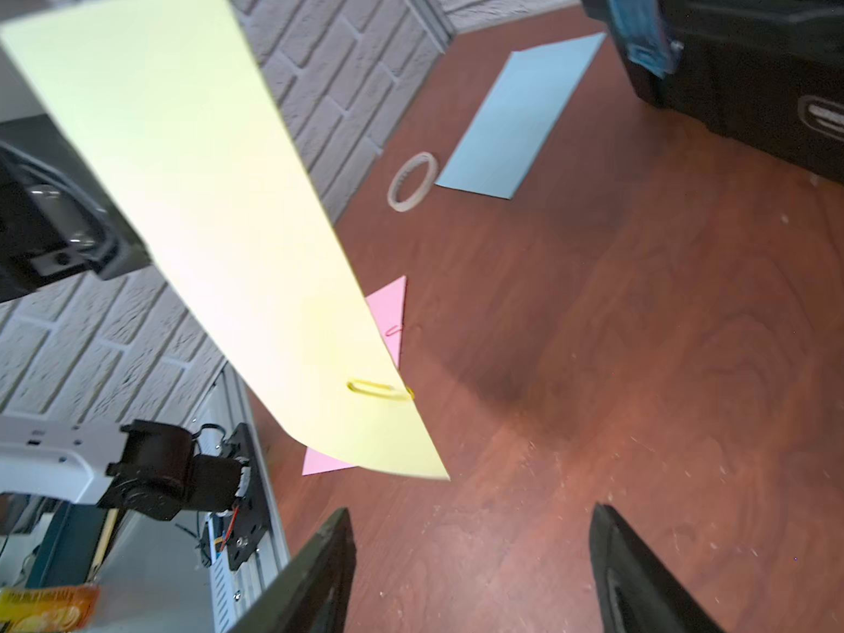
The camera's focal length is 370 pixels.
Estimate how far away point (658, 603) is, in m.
0.06
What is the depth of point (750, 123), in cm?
23.8
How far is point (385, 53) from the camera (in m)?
0.69
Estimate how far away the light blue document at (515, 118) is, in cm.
43.4
